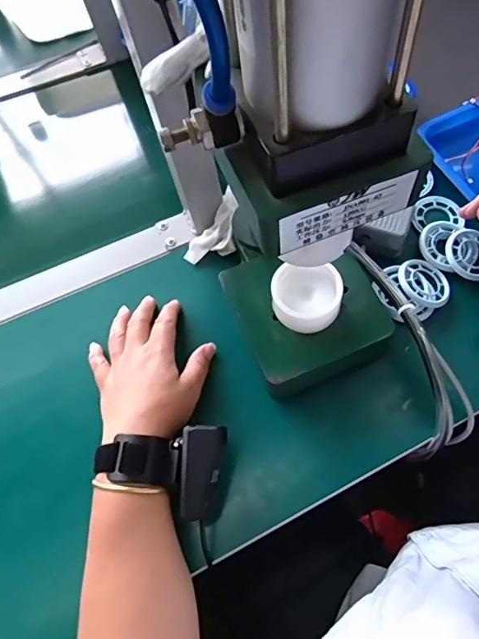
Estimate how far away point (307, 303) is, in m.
0.390
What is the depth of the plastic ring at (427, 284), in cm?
46.5
